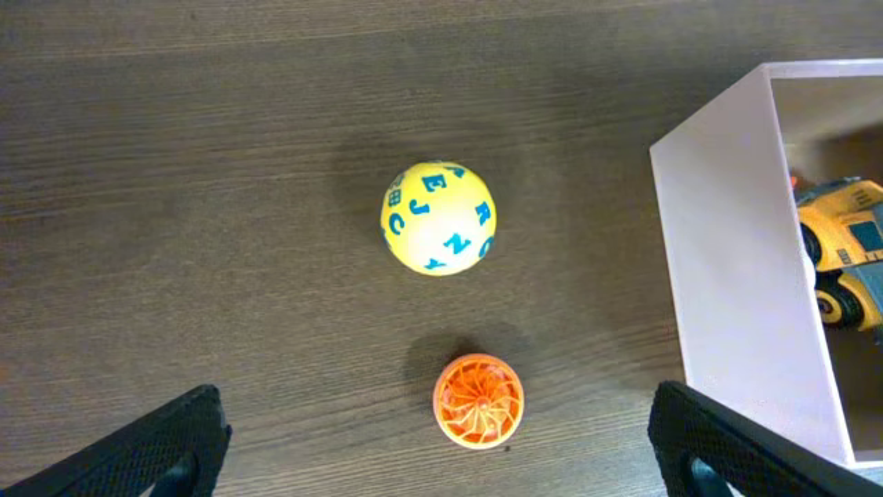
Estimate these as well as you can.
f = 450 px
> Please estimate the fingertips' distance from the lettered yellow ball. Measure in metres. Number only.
0.146
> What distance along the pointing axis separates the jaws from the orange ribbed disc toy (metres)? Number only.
0.121
